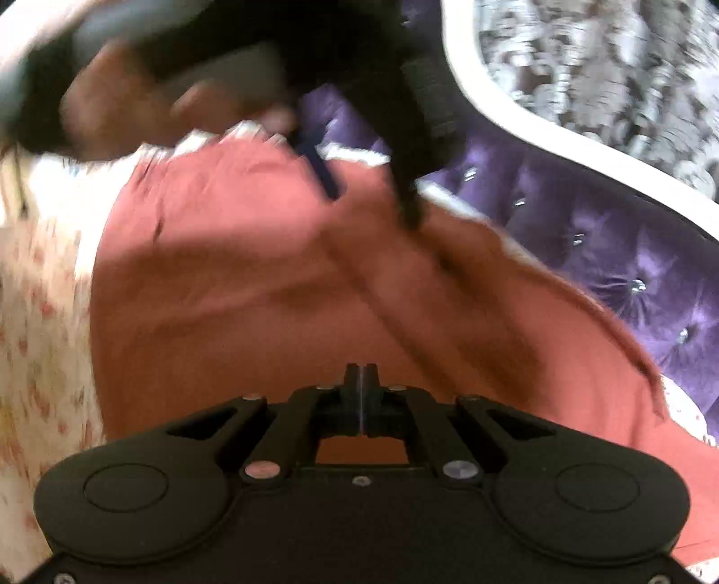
point 161,473 depth - 46 millimetres
dist point 487,319 to point 527,369 - 56 millimetres
camera-to-point 223,225 distance - 293 millimetres
point 268,218 depth from viewpoint - 318 millimetres
